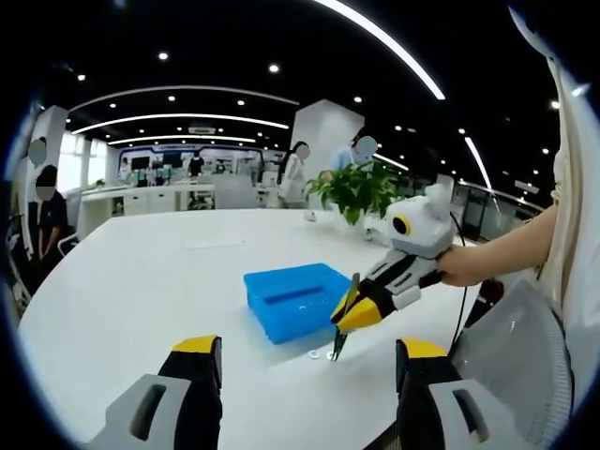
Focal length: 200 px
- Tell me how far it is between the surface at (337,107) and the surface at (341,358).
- 361.5 centimeters
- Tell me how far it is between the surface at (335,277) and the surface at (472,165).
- 517.3 centimeters
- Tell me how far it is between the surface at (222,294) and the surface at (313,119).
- 345.6 centimeters
